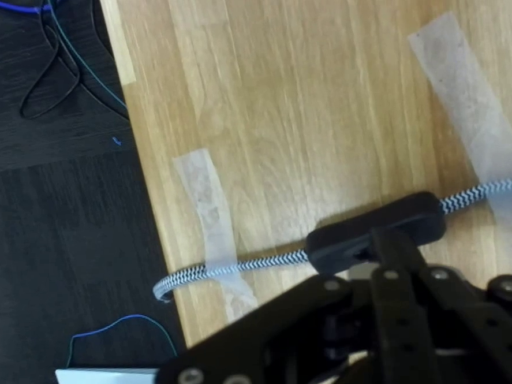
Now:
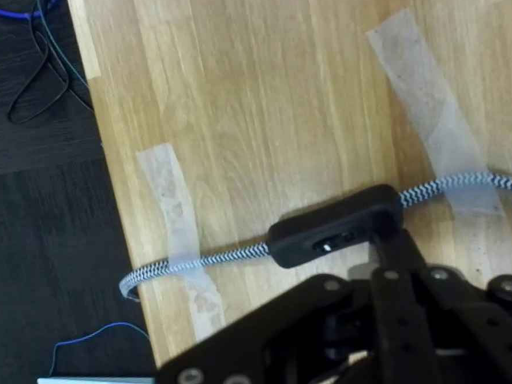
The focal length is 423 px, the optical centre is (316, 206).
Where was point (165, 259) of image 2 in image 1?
[202, 264]
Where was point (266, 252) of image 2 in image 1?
[304, 259]
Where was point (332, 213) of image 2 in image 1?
[373, 220]
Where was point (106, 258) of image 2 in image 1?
[120, 251]
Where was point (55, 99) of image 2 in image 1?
[66, 93]
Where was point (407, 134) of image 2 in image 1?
[449, 138]
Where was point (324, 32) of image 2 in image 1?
[364, 36]
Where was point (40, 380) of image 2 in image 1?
[57, 372]
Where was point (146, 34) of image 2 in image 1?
[182, 39]
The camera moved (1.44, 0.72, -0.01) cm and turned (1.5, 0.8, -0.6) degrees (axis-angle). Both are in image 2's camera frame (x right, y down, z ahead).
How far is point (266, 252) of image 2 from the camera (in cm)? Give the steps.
Match in image 1: (304, 259)
Lens distortion: small
With the camera's turn undone = (304, 259) rotated by (-1.5, -0.8, 0.6) degrees = (297, 270)
Parallax in x = 297 - 266 = 31 px
Pixels from centre = 297 - 316 = -19 px
Depth = (focal length * move right - pixels from centre * move ahead) / parallax = (423 * 1.44 - (-19) * (-0.01)) / 31 = (609.12 - 0.19) / 31 = 608.93 / 31 = 19.6 cm
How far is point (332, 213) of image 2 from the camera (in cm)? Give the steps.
Match in image 1: (373, 220)
Lens distortion: small
With the camera's turn undone = (373, 220) rotated by (-1.5, -0.8, 0.6) degrees = (367, 232)
Parallax in x = 367 - 332 = 35 px
Pixels from centre = 367 - 316 = 51 px
Depth = (focal length * move right - pixels from centre * move ahead) / parallax = (423 * 1.44 - 51 * (-0.01)) / 35 = (609.12 - (-0.51)) / 35 = 609.63 / 35 = 17.4 cm
